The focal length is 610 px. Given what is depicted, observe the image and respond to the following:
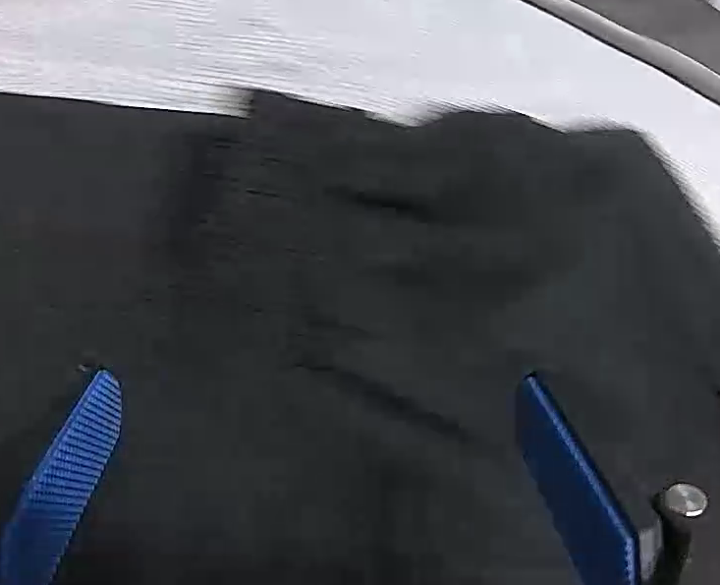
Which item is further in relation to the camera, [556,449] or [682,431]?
[682,431]

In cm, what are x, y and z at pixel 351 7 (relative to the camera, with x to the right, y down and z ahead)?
(-0.5, -23.6, 46.8)

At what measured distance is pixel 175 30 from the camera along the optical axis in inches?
14.57

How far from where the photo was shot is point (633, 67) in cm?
59.8

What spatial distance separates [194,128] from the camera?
29.1 centimetres

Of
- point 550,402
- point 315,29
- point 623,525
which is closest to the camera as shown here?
point 623,525

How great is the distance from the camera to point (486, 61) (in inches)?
18.91

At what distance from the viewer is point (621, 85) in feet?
1.790

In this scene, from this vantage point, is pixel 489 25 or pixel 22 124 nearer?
pixel 22 124

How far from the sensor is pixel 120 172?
10.18 inches

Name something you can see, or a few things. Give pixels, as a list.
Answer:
- black pants (156, 343)

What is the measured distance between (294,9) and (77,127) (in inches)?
9.30

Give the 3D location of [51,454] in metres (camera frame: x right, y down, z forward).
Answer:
(-0.049, 0.027, 0.087)

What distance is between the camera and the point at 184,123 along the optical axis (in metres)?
0.293

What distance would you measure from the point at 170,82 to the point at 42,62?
0.082 m

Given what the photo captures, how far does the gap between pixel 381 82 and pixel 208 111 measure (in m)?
0.133

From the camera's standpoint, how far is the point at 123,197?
0.824 ft

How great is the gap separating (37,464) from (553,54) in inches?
22.63
